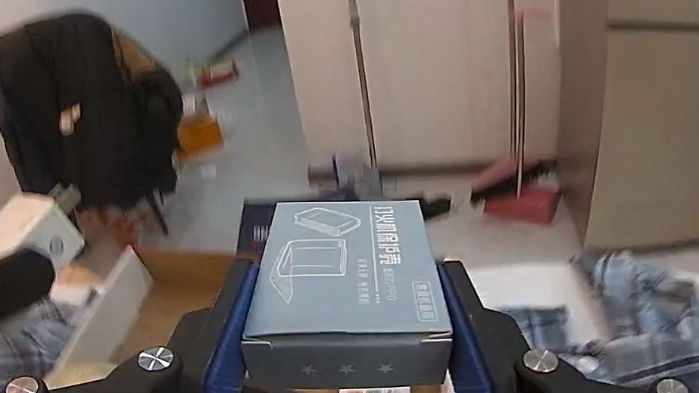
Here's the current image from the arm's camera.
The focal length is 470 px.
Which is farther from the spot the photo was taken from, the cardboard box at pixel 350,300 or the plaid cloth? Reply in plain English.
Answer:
Comparing how far the cardboard box at pixel 350,300 and the plaid cloth are from the camera, the farther is the plaid cloth.
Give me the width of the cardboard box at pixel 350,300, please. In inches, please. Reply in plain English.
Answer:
The width across the cardboard box at pixel 350,300 works out to 1.8 in.
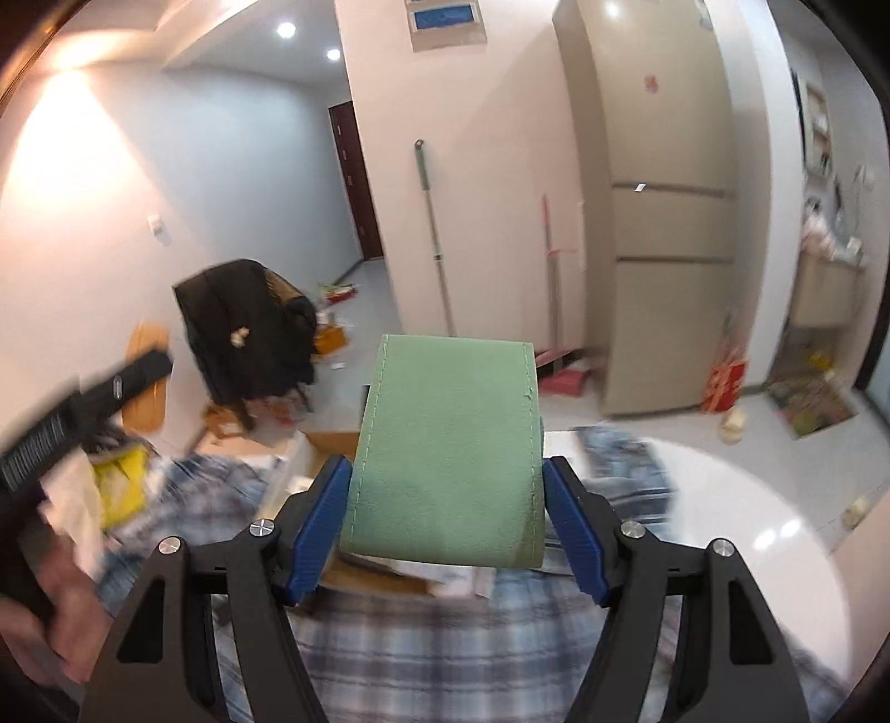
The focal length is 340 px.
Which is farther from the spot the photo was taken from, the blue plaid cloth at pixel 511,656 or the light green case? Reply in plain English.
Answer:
Comparing how far the blue plaid cloth at pixel 511,656 and the light green case are from the camera, the farther is the blue plaid cloth.
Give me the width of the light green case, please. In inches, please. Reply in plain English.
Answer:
The width across the light green case works out to 2.7 in.
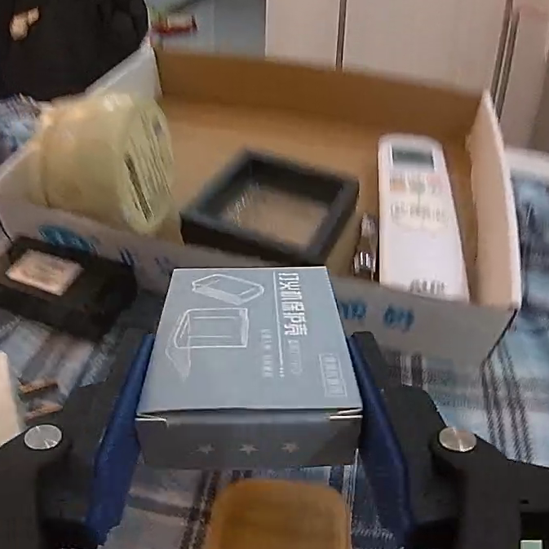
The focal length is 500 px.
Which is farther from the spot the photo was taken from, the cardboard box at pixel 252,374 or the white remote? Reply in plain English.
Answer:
Comparing how far the cardboard box at pixel 252,374 and the white remote are from the camera, the farther is the white remote.
